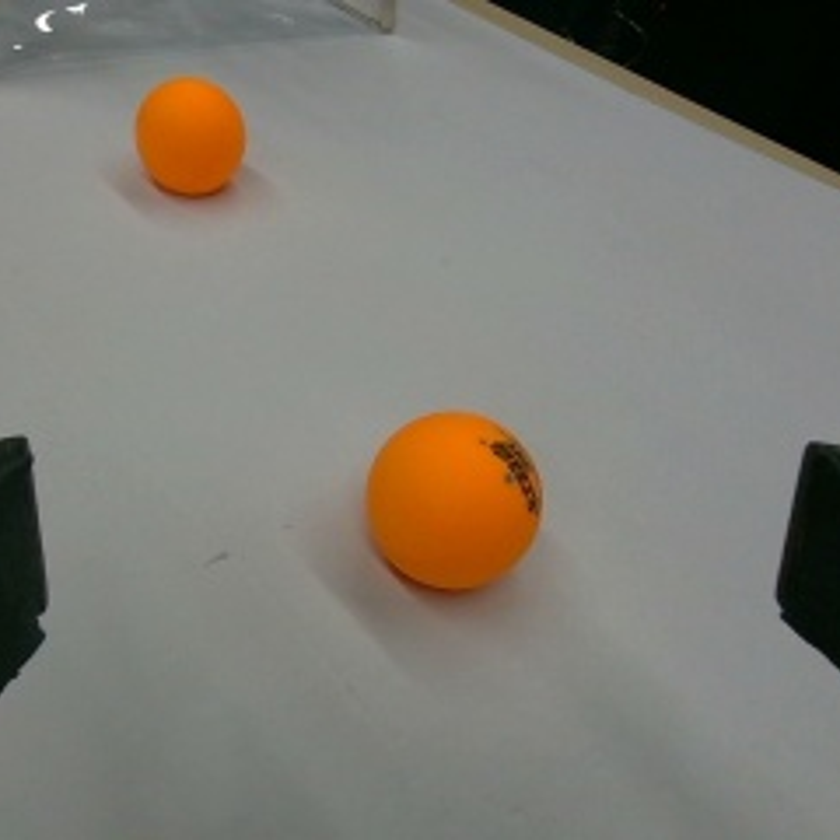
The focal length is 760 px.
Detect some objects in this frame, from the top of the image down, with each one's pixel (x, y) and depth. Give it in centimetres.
- orange ping pong ball: [190, 138]; 26.0 cm
- orange ping pong ball: [453, 498]; 15.7 cm

